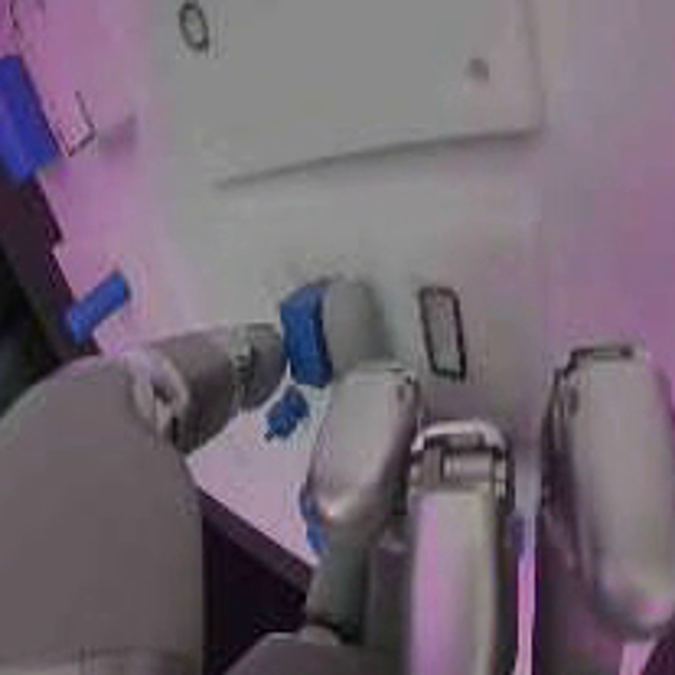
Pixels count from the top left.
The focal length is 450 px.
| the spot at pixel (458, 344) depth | 120 millimeters |
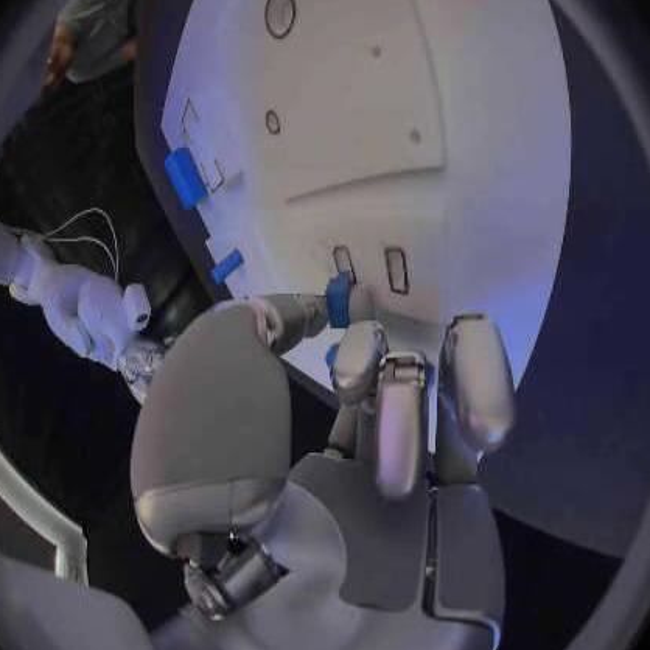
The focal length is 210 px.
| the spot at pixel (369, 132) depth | 77 millimeters |
